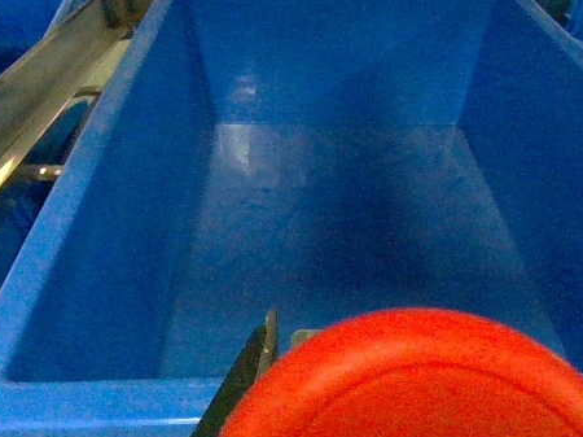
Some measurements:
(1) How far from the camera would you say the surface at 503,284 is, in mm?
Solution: 453 millimetres
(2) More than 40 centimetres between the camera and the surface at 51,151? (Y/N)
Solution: Y
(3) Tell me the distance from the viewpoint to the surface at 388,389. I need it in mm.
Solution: 63 millimetres
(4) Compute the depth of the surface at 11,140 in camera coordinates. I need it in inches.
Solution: 26.0 inches
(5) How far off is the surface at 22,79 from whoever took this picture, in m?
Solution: 0.694 metres
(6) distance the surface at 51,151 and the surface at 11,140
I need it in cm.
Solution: 6.7 centimetres
